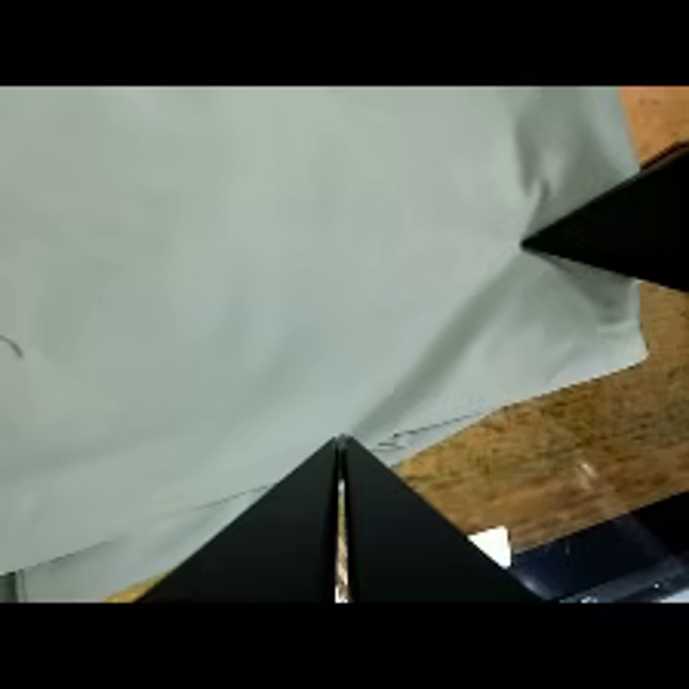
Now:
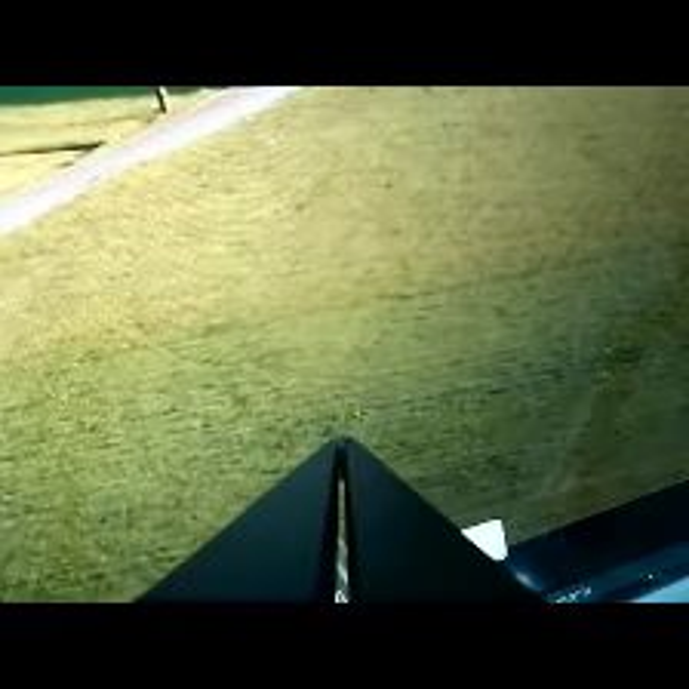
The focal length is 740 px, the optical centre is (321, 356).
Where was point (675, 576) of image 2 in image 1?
[682, 585]
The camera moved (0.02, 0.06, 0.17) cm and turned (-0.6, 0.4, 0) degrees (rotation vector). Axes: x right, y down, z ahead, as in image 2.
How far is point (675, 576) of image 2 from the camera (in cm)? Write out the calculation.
Match in image 1: (682, 585)
Lens distortion: small
Corrected for the turn = (682, 585) rotated by (0.6, -0.4, 0) degrees = (674, 576)
Parallax in x = 674 - 675 = -1 px, too small to triangulate
Depth by eye ≈ 42.9 cm
